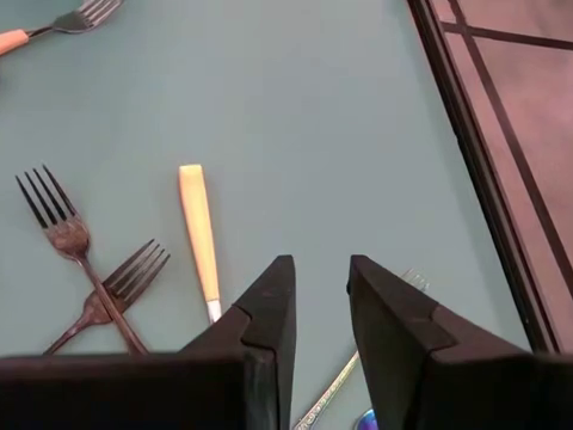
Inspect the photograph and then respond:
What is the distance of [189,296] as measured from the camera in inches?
11.26

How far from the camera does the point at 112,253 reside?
28.1 centimetres

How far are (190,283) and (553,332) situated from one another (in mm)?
331

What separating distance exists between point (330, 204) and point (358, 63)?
18.6 cm

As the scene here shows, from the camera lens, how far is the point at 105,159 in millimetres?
305

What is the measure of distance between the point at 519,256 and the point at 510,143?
1.678 m

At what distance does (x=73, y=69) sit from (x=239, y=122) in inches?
5.83

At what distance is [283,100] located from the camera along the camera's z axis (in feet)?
1.254

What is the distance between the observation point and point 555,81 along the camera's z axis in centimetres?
211.8

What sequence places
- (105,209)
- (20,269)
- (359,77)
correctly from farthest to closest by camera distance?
(359,77) > (105,209) > (20,269)

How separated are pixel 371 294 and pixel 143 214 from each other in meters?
0.252

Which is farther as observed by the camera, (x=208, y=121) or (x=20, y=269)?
(x=208, y=121)

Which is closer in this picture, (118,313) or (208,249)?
(118,313)

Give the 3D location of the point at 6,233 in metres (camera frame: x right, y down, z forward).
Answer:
(-0.196, 0.013, 0.264)

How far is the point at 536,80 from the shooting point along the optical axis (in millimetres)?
2063

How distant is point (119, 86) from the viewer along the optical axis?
333 mm

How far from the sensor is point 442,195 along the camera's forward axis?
0.400 metres

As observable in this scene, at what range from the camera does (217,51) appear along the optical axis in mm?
381

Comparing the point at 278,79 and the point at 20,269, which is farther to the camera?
the point at 278,79

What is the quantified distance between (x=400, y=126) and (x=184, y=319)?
0.298m

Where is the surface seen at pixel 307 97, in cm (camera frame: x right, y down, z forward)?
(2.1, -12.0, 39.3)

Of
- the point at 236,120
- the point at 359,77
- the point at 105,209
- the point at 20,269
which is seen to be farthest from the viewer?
the point at 359,77

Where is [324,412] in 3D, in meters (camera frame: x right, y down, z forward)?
(0.028, 0.145, 0.284)
